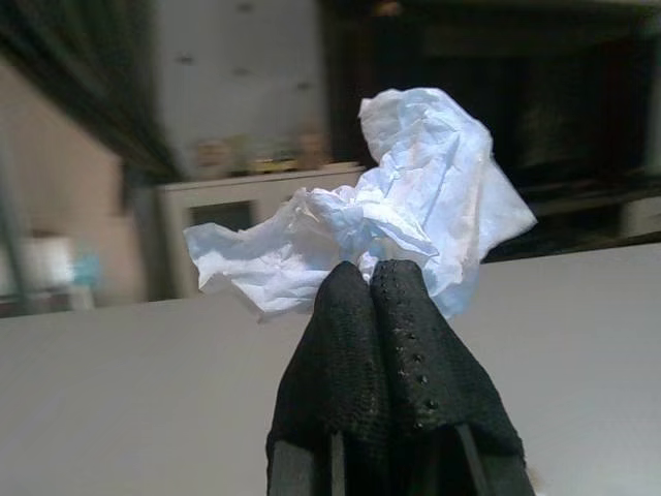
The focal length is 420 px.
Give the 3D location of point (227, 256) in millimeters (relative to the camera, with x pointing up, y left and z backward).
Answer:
(-2, 30, -118)

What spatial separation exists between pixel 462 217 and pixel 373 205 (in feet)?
0.096

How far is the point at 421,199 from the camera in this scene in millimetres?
124

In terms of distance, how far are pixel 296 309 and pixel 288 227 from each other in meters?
0.023

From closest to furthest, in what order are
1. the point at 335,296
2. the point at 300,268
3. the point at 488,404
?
1. the point at 488,404
2. the point at 335,296
3. the point at 300,268

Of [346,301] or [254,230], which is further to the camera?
[254,230]

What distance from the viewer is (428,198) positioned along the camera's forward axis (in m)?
0.125

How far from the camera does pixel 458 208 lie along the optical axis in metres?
0.126

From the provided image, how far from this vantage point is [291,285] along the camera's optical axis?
0.353 feet

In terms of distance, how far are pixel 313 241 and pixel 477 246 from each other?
1.86 inches

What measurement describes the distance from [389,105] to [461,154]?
0.030 m

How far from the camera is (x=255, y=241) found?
0.119 m

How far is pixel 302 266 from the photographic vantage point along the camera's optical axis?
0.112 metres

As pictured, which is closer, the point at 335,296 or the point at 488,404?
the point at 488,404

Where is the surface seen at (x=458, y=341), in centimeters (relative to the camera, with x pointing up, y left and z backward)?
(-1.6, -2.2, -7.3)

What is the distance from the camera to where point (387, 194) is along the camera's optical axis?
0.124 metres

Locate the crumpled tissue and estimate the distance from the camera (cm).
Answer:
(413,222), 11.5 cm

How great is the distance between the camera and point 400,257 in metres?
0.105
